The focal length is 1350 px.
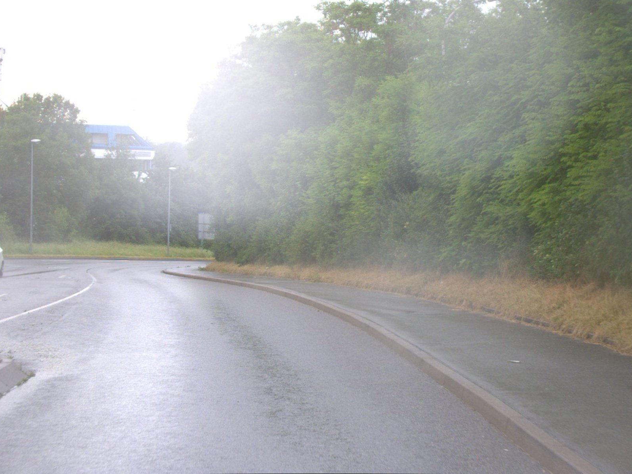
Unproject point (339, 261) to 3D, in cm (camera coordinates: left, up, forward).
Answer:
(-78, -80, 4469)

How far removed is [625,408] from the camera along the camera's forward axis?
10.4 metres

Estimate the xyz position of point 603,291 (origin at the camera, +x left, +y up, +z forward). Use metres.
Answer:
(-4.14, -0.78, 19.50)

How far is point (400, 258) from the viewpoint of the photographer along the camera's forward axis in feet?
116

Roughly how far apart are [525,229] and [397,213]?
10.9 metres

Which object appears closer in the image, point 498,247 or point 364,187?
point 498,247

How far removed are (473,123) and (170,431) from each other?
1926cm

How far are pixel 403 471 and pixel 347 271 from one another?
3232 centimetres

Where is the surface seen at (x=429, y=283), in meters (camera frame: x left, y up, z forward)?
(-2.50, -1.01, 29.94)

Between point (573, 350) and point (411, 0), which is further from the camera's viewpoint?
point (411, 0)

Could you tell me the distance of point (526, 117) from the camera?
26.2 metres

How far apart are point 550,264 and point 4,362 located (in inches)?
444

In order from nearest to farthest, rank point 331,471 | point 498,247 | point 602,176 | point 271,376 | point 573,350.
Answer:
point 331,471 → point 271,376 → point 573,350 → point 602,176 → point 498,247

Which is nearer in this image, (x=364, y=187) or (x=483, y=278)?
(x=483, y=278)

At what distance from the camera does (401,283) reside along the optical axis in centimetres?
3236

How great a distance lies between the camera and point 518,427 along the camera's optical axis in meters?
9.61

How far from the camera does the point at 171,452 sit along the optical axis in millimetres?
9105

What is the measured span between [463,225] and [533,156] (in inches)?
200

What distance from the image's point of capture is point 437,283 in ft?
96.0

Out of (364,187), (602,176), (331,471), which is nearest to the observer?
(331,471)

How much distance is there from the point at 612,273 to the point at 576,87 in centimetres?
378

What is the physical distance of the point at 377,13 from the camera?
52.1 meters

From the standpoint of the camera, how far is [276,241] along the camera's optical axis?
5495 centimetres
